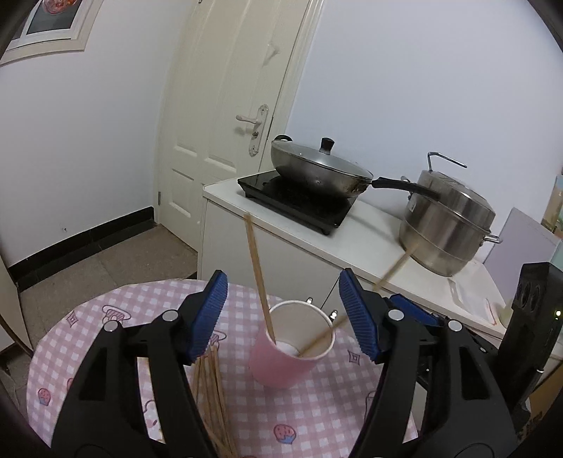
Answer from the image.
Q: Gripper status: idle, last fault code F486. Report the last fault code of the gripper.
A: The gripper's last fault code is F486.
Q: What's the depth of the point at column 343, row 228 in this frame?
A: It's roughly 56.5 cm from the lens.
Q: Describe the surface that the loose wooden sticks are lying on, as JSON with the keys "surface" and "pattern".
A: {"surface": "cloth-covered table", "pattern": "checkered"}
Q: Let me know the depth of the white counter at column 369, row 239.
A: That's 54.6 cm.
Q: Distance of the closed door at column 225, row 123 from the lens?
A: About 102.8 cm.
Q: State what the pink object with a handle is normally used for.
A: Holding drinks.
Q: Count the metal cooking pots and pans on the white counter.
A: There are two metal cooking pots and pans on the counter.
